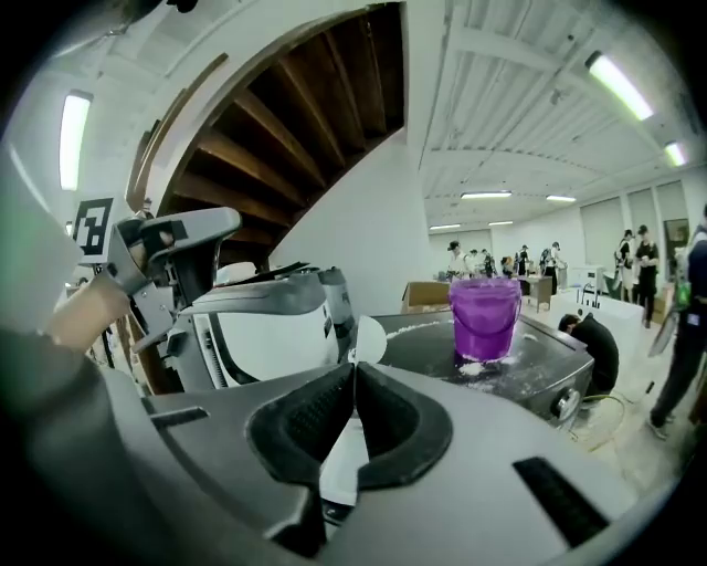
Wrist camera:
Range to the surface at 496,171?
7.1ft

How far is the surface at 489,347 from where the picture was taken?
0.9ft

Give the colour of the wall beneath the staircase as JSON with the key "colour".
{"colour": "white"}

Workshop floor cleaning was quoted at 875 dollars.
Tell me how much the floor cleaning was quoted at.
875 dollars

What distance separates the surface at 489,347 from the surface at 312,336?
1.7ft

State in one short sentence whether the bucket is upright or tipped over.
The bucket is upright.

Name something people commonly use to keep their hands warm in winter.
A pair of gloves

What distance separates the purple bucket near 485,316 from the camera?
0.9ft

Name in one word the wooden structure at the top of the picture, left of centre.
Stairs

